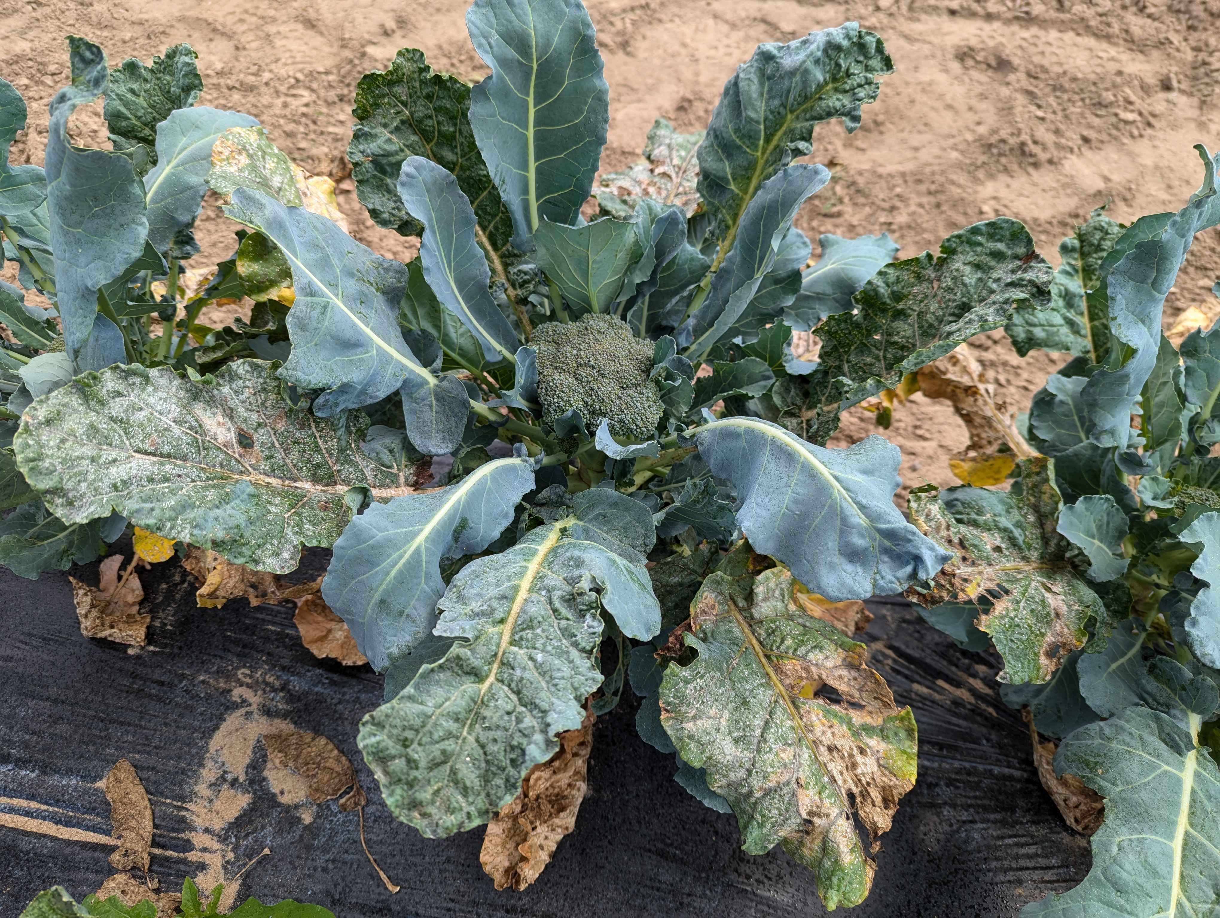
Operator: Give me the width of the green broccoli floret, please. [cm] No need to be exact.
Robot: To fit around the green broccoli floret, the fingers should spread 11 cm.
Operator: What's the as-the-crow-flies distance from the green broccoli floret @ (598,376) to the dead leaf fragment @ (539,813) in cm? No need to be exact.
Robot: The dead leaf fragment @ (539,813) lies at a distance from the green broccoli floret @ (598,376) of about 32 cm.
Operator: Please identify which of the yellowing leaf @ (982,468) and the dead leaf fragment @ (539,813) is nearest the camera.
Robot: Between the yellowing leaf @ (982,468) and the dead leaf fragment @ (539,813), the one closer to the camera is the dead leaf fragment.
